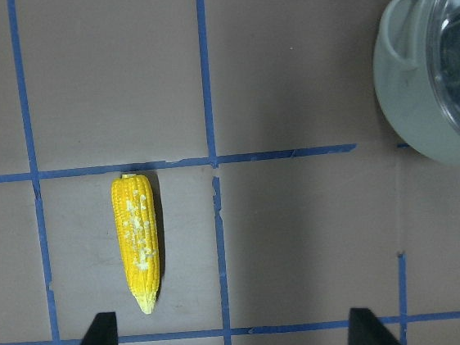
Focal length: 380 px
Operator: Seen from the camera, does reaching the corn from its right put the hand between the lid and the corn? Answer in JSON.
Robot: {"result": "yes"}
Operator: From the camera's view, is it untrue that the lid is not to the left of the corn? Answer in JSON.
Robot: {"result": "no"}
